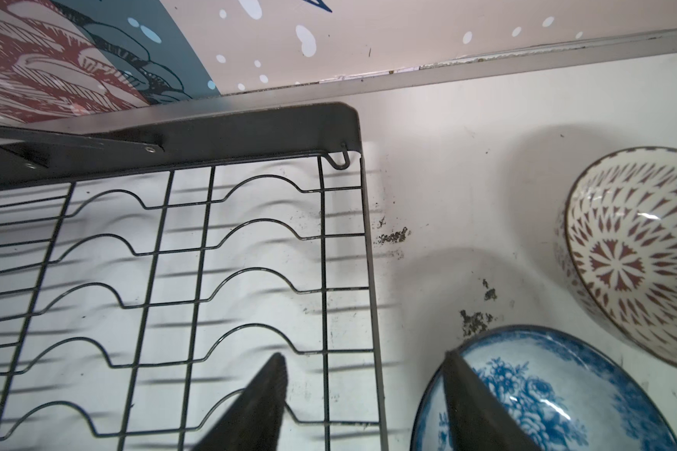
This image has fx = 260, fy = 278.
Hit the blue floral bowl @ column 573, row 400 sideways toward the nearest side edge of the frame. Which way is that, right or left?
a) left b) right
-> b)
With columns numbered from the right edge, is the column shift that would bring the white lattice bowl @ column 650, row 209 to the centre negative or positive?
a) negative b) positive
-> b)
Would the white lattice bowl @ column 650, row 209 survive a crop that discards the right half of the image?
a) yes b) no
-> b)
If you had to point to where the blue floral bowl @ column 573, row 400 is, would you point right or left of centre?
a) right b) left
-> a)
